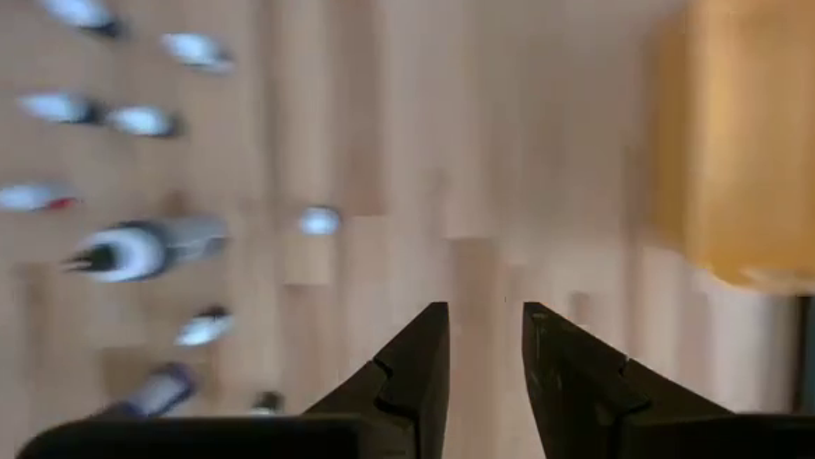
(1) Operator check: the tiny white-capped bottle at 195,49 left or right of TCP?
Solution: Left
(2) The tiny white-capped bottle at 195,49: still ahead of the fingertips after they advance 8.3 cm in the direction they face? Write 1 for yes and 0 for no.
Solution: 1
(3) End effector frame, image vertical: up or down toward the yellow bin at 769,58?
Solution: Up
(4) Would the gripper still be short of the yellow bin at 769,58 after advancing 50 cm in the direction it points? Write 1 for yes and 0 for no.
Solution: 0
(5) State the lateral offset of the yellow bin at 769,58 with respect to the gripper tips. Report lengths in centimeters.
Solution: 22.6 cm right
(6) Does the small white-capped bottle at 141,121 lie left or right of the jaws?
Solution: Left
